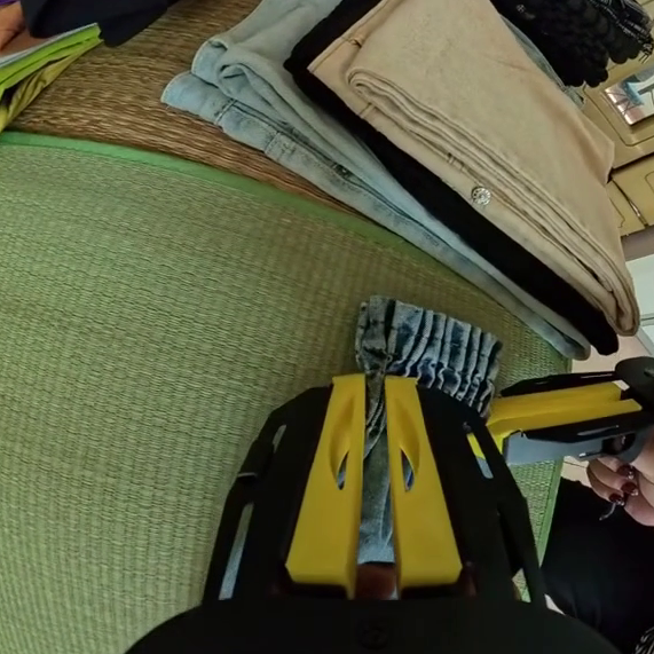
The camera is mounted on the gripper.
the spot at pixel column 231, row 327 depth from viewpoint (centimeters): 16.9
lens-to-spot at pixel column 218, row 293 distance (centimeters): 17.1
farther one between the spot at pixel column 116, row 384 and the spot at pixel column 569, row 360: spot at pixel column 569, row 360
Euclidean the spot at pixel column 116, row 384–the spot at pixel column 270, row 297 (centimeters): 9.4
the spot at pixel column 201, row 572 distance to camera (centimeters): 12.9
